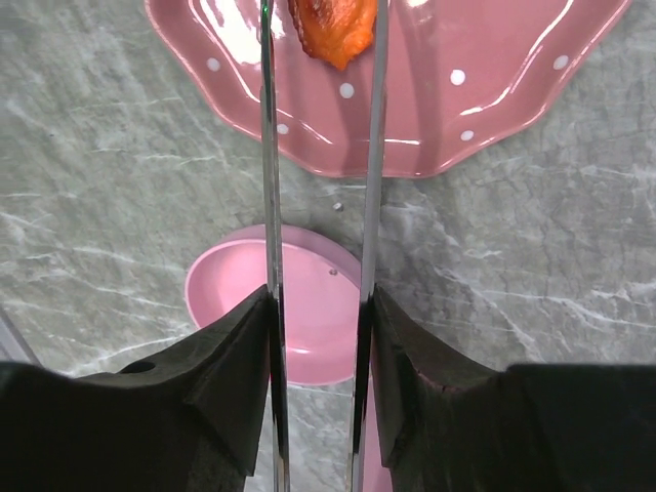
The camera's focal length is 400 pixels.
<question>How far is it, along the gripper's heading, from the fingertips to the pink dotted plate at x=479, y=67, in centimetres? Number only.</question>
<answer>9.2</answer>
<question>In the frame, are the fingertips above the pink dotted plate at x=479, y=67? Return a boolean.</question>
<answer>False</answer>
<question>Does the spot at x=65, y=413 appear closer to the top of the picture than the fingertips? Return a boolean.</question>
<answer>False</answer>
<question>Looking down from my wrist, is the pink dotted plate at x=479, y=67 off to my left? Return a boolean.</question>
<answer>False</answer>
